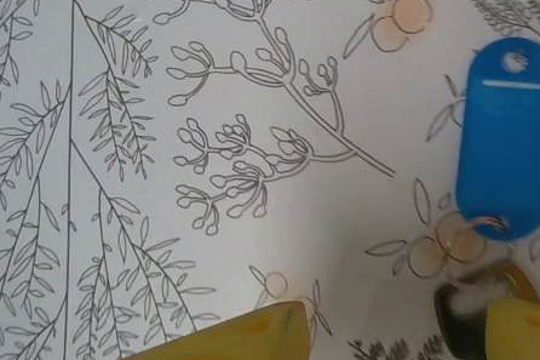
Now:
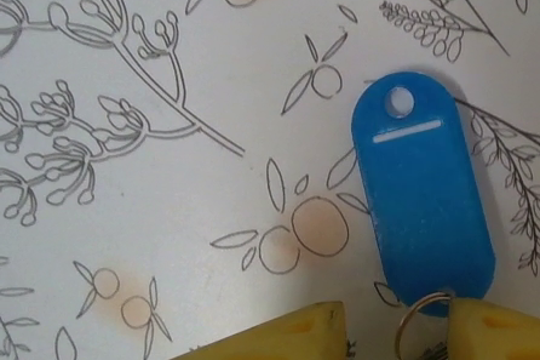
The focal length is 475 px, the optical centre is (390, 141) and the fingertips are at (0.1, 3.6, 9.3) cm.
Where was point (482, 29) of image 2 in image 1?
out of view
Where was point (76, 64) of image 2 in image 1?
[253, 101]
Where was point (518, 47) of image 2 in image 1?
out of view
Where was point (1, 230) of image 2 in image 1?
[191, 239]
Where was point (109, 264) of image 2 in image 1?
[279, 269]
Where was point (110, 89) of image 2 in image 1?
[280, 121]
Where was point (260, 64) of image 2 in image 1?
[407, 99]
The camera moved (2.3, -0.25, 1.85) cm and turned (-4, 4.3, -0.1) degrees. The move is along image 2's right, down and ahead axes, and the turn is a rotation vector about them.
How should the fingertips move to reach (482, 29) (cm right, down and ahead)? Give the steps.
In image 1: out of view, so can't triangulate
Depth by eye ≈ 9.9 cm
Right of the camera = (x - centre x) * depth / focal length = (482 - 390) * 9.9 / 475 = 1.9 cm
Down from the camera = (y - centre y) * depth / focal length = (29 - 141) * 9.9 / 475 = -2.3 cm
From the fingertips = (right, down, depth) - fingertips = (1.9, -2.3, 9.9) - (0.1, 3.6, 9.3) = (1.8, -5.9, 0.6) cm
Is that point where the fingertips would close? no
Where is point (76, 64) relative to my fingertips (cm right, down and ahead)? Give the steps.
In image 1: (253, 101)
Lens distortion: small
Corrected for the turn = (253, 101) rotated by (4, -4.3, 0.1) degrees = (212, 66)
Parallax in x = 212 - 76 = 136 px
Pixels from centre = 212 - 390 = -178 px
Depth = (focal length * move right - pixels from centre * move ahead) / parallax = (475 * 2.3 - (-178) * 1.85) / 136 = (1092.5 - (-329.3)) / 136 = 1421.8 / 136 = 10.5 cm
Right of the camera = (x - centre x) * depth / focal length = (76 - 390) * 10.5 / 475 = -6.9 cm
Down from the camera = (y - centre y) * depth / focal length = (64 - 141) * 10.5 / 475 = -1.7 cm
From the fingertips = (right, down, depth) - fingertips = (-6.9, -1.7, 10.5) - (0.1, 3.6, 9.3) = (-7.0, -5.3, 1.2) cm
Is that point where the fingertips would close? no
